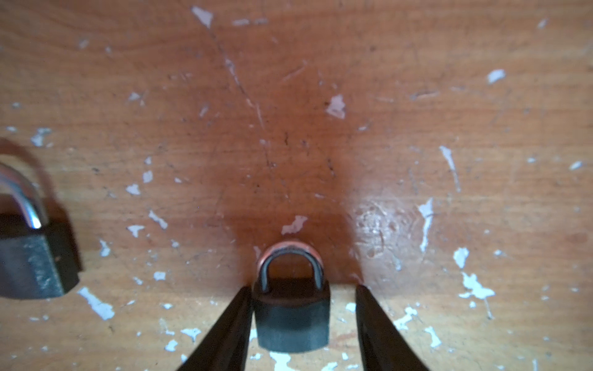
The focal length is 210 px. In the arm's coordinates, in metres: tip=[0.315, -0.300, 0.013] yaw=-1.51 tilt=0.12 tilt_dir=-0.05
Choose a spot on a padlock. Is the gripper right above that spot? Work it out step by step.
Padlock: at (291, 302)
Spot straight below the gripper: (299, 298)
Error right in the image: about -0.003 m
Error up in the image: about 0.009 m
Image right, in the arm's axes = (cos(yaw), sin(yaw)) = (cos(-1.51), sin(-1.51)) = (0.061, -0.998)
Image up, in the arm's axes = (-sin(yaw), cos(yaw)) = (0.998, 0.061)
Move = error right * image right + error up * image up = -0.003 * (0.061, -0.998) + 0.009 * (0.998, 0.061) = (0.009, 0.004) m
Target = tip + move = (0.315, -0.300) + (0.009, 0.004) = (0.324, -0.296) m
Distance to move = sqrt(0.009^2 + 0.004^2) = 0.010 m
Lined up (within 0.02 m)? 0.010 < 0.02, so yes
